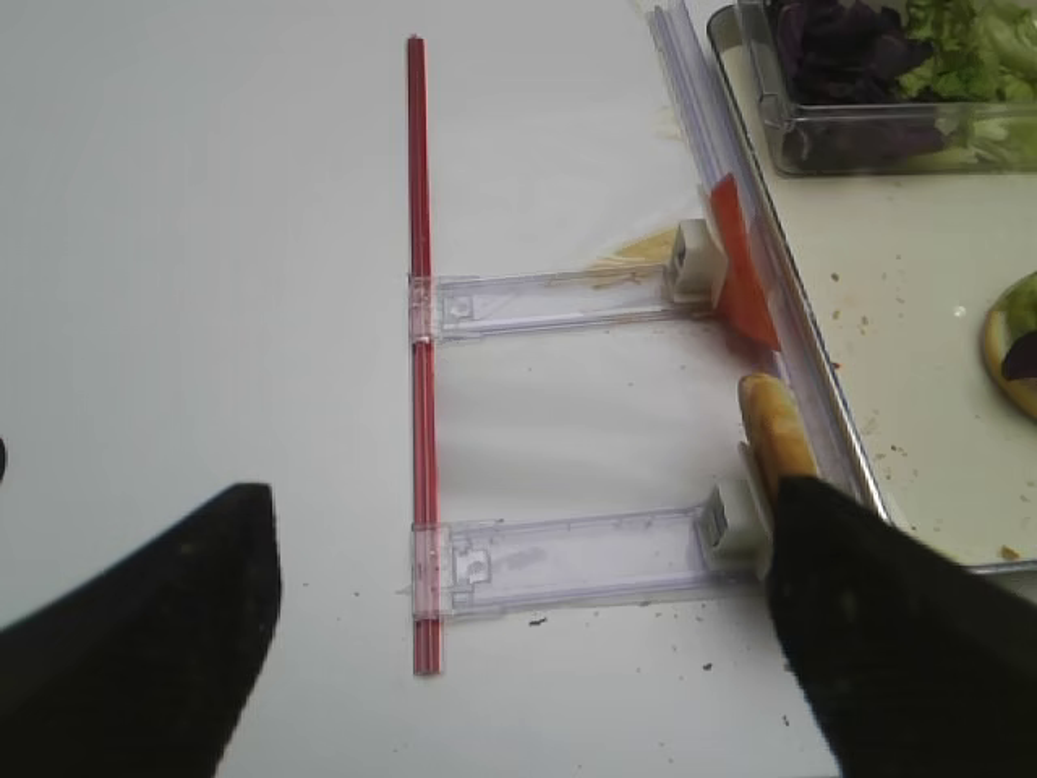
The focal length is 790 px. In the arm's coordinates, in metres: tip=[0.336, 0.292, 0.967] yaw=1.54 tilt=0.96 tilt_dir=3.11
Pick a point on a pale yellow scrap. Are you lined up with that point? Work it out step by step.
Pale yellow scrap: at (635, 247)
Going straight down, the gripper lands at: (516, 743)
Error right in the image ≈ 0.066 m
Error up in the image ≈ 0.239 m
Image right, in the arm's axes = (cos(yaw), sin(yaw)) = (cos(1.54), sin(1.54)) = (0.031, 1.000)
Image up, in the arm's axes = (-sin(yaw), cos(yaw)) = (-1.000, 0.031)
Move = error right × image right + error up × image up = 0.066 × (0.031, 1.000) + 0.239 × (-1.000, 0.031) = (-0.237, 0.073) m
Target = tip + move = (0.336, 0.292) + (-0.237, 0.073) = (0.099, 0.365) m
Distance to move = √((-0.237)² + 0.073²) = 0.248 m
Lined up (within 0.02 m)? 0.248 ≥ 0.02, so no
